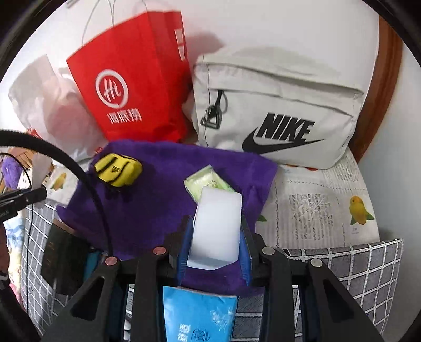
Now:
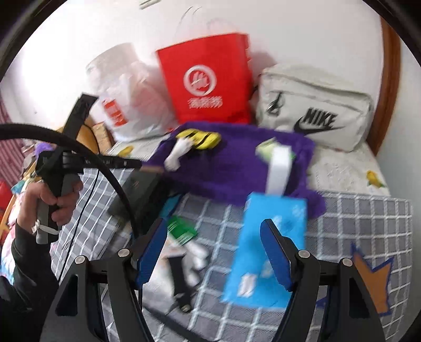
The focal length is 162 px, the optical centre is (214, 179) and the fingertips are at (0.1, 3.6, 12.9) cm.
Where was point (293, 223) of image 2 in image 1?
[211, 333]
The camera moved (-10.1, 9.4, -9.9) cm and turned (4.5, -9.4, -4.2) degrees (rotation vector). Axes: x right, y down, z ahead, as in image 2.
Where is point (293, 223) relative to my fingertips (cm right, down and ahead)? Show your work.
Same point in image 1: (211, 333)
Lens distortion: too large to triangulate
Depth ~ 18.6 cm
Right of the camera ~ 10.3 cm
Down from the camera ~ 5.7 cm
From the fingertips = (right, down, depth) - fingertips = (10.3, 5.7, 18.6) - (0.1, 3.6, 12.9) = (10.2, 2.1, 5.7) cm
Would closing now pinch that exact spot? no
